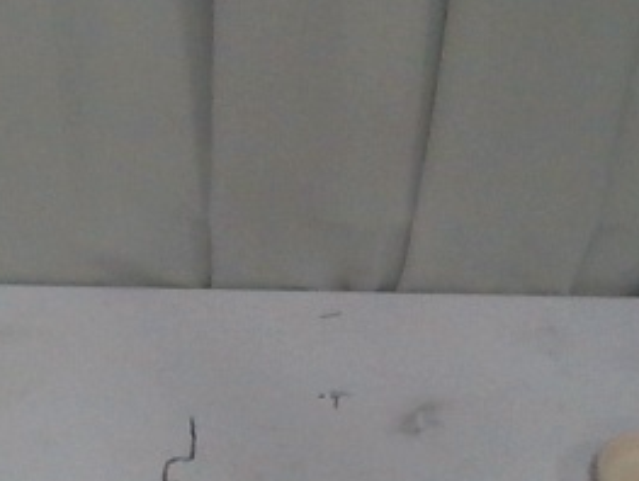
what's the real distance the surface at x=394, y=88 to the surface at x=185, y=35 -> 0.114 meters
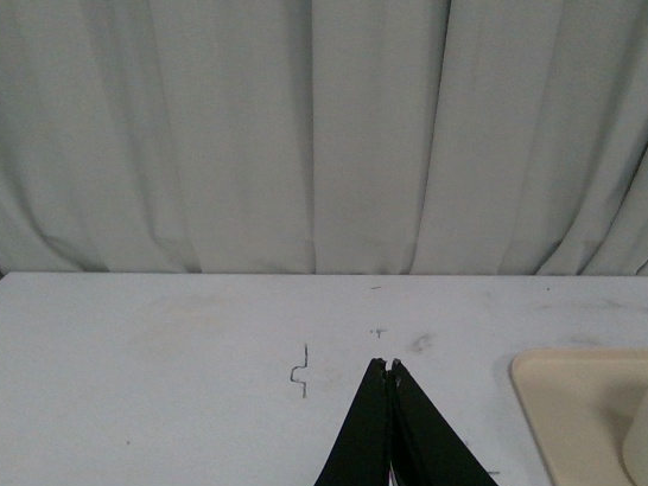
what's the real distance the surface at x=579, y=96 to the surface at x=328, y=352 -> 0.353 meters
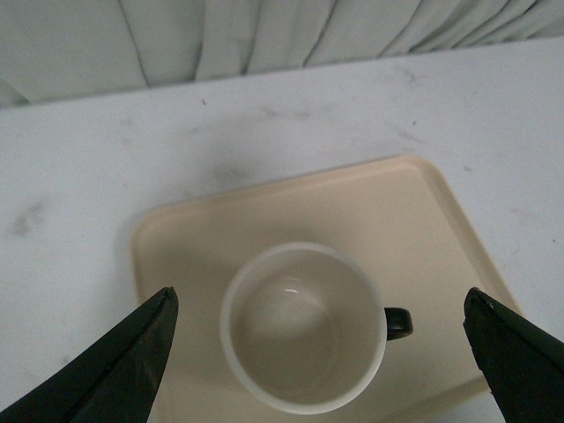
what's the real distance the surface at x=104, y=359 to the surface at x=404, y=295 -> 0.269 meters
